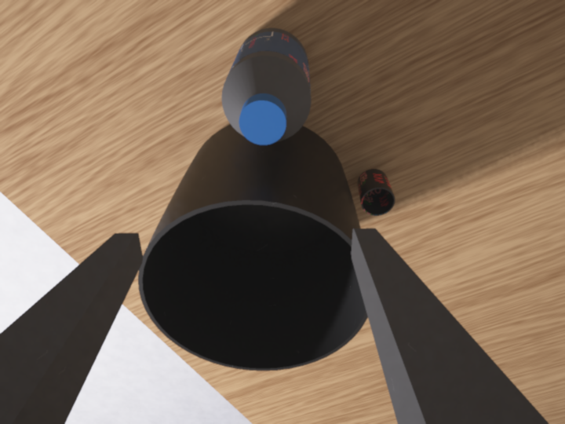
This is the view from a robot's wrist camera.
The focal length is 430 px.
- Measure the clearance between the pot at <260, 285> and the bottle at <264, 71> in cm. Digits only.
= 1.1
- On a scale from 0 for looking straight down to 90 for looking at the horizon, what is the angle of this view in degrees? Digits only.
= 34
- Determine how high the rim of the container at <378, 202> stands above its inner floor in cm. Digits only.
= 3.2
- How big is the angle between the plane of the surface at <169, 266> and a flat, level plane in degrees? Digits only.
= 88
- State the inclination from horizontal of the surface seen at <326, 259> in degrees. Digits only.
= 87
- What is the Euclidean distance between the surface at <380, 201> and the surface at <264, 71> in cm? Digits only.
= 20.4
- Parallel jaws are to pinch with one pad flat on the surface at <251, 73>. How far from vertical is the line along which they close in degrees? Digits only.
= 54
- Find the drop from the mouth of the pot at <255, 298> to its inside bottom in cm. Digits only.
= 15.0
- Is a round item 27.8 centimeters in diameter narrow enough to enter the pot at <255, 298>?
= nope
